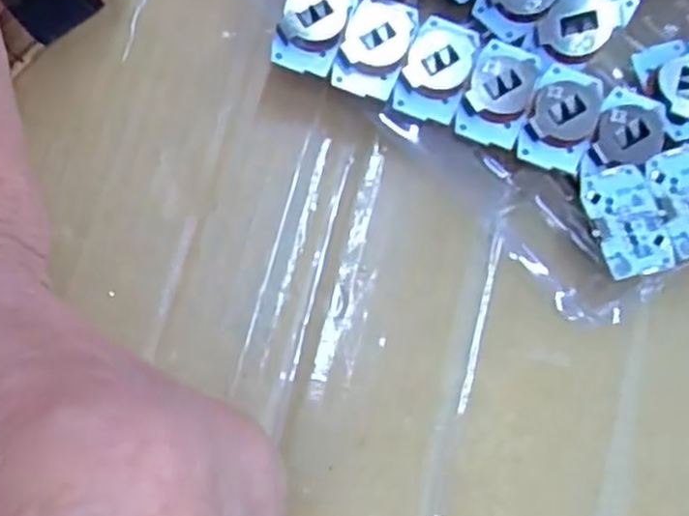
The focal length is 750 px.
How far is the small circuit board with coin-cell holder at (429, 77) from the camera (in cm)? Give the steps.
Edge pixels: (454, 23), (417, 120)
Physical span ≈ 2.8 cm
Span in pixels = √((454 - 417)² + (120 - 23)²) = 104 px
Distance = focal length × physical span / span in pixels = 750 × 2.8 / 104 = 20.2 cm
